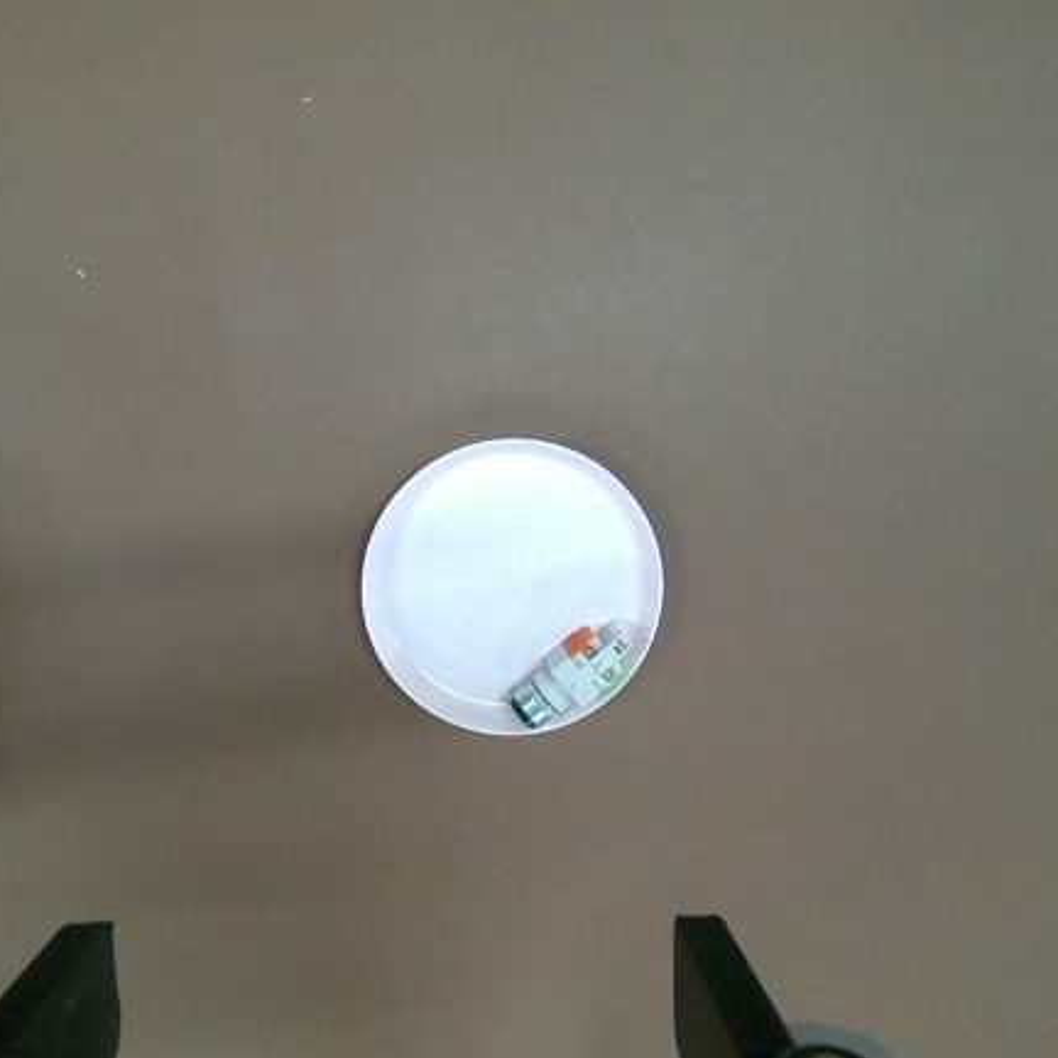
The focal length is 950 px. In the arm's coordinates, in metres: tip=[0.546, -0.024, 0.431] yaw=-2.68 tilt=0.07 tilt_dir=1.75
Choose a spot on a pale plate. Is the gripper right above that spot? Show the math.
Pale plate: pixel (510, 544)
Spot straight below the gripper: (446, 563)
Error right in the picture ≈ 0.040 m
Error up in the picture ≈ 0.011 m
Picture right, in the arm's axes = (cos(yaw), sin(yaw)) = (cos(-2.68), sin(-2.68)) = (-0.895, -0.445)
Picture up, in the arm's axes = (-sin(yaw), cos(yaw)) = (0.445, -0.895)
Move = error right × picture right + error up × picture up = 0.040 × (-0.895, -0.445) + 0.011 × (0.445, -0.895) = (-0.031, -0.028) m
Goal = tip + move = (0.546, -0.024) + (-0.031, -0.028) = (0.515, -0.052) m
Length of the move = √((-0.031)² + (-0.028)²) = 0.042 m
Lined up (within 0.02 m)? 0.042 ≥ 0.02, so no
